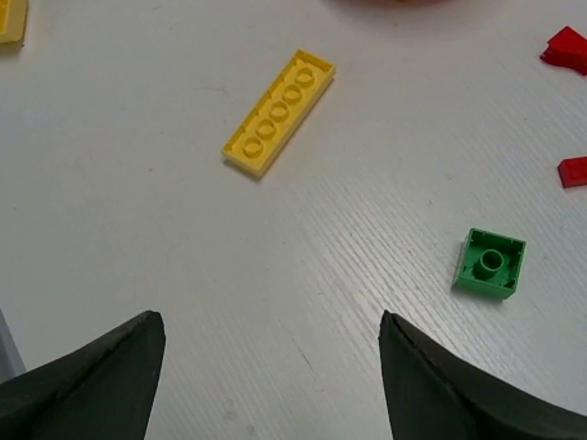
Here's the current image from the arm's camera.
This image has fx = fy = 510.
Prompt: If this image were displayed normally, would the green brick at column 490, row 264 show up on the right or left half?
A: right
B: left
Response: A: right

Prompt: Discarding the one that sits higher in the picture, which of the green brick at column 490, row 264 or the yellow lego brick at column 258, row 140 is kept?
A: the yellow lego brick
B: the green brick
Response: B: the green brick

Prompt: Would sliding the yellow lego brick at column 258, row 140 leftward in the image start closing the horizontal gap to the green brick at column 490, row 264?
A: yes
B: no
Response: B: no

